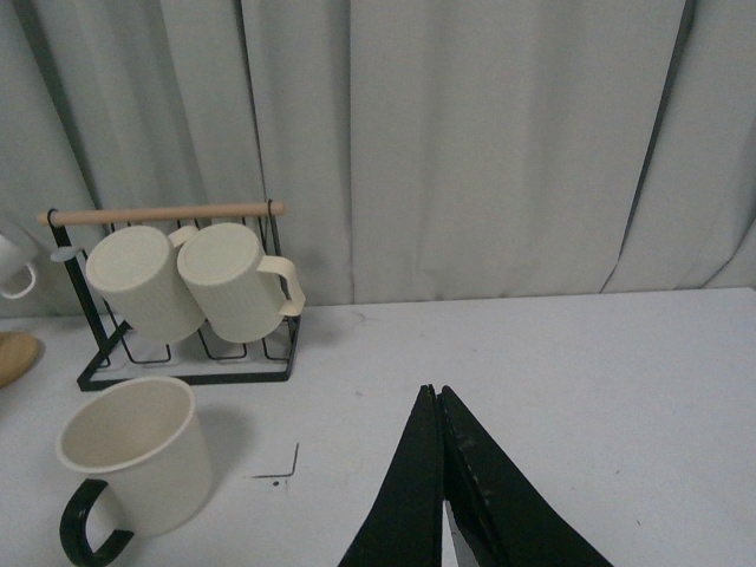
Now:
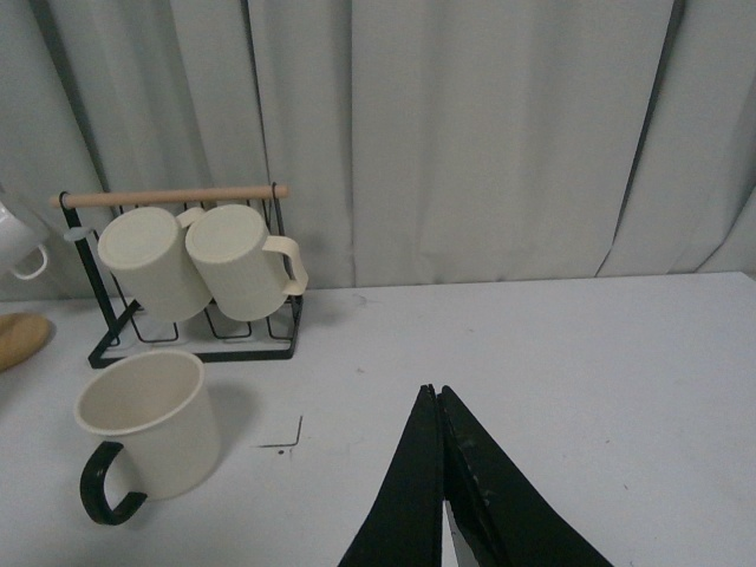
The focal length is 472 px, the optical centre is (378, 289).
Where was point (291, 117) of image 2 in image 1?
[287, 131]
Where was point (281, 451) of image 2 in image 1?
[276, 483]
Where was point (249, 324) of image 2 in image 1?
[244, 345]
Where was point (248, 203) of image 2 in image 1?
[243, 221]
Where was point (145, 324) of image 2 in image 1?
[137, 345]
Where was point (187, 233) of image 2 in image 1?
[179, 253]
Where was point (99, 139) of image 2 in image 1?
[90, 154]
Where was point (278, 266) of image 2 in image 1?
[273, 287]
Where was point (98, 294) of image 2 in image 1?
[88, 314]
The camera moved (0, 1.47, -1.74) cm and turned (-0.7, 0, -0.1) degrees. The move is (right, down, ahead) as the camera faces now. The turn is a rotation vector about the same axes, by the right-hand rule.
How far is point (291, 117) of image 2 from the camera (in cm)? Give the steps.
Match in image 1: (287, 131)
Lens distortion: small
Without the rotation = (287, 131) rotated by (0.7, 0, 0.1) degrees = (287, 124)
Shift in y = 124 - 117 = 7 px, too small to triangulate
Depth by eye ≈ 49.8 cm
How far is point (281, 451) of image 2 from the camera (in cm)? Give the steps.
Match in image 1: (276, 483)
Lens distortion: small
Without the rotation = (276, 483) rotated by (0.7, 0, 0.1) degrees = (276, 476)
Shift in y = 476 - 451 = 25 px
Pixels from centre = 476 - 289 = 187 px
Depth = (focal length · move down - pixels from centre · move ahead) / shift = (472 · 1.47 - 187 · (-1.74)) / 25 = (693.84 - (-325.38)) / 25 = 1019.22 / 25 = 40.8 cm
